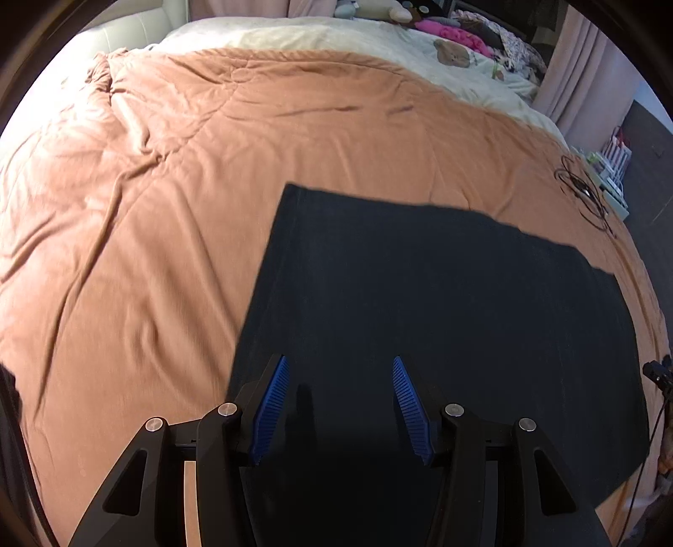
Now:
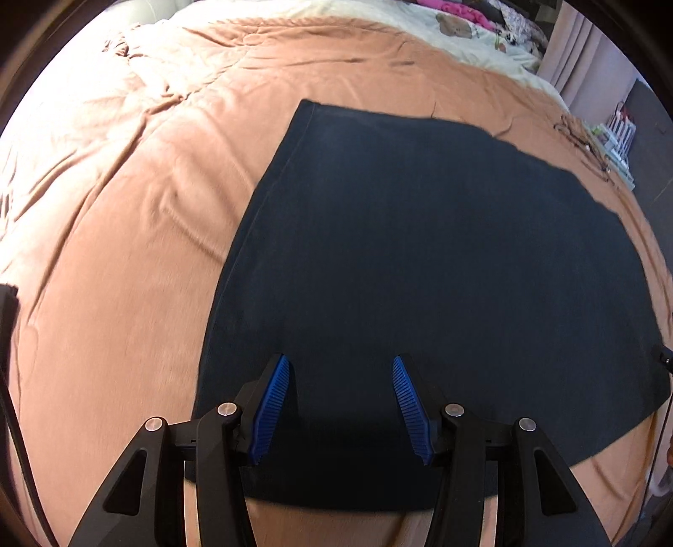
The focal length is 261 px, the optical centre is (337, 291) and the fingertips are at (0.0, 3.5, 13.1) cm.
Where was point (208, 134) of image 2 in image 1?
[184, 231]
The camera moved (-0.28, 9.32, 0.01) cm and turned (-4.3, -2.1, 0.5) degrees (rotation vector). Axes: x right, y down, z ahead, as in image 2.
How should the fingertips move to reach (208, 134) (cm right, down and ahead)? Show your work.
Same point in image 1: (184, 231)
Lens distortion: too large to triangulate
Estimated depth ≈ 20.9 cm
Right of the camera ≈ -13.3 cm
Down from the camera ≈ -16.3 cm
From the fingertips = (right, down, depth) - fingertips = (-13.3, -16.3, 20.9) - (0.0, 3.5, 13.1) = (-13.3, -19.8, 7.8) cm
Would the fingertips close on that exact spot? no
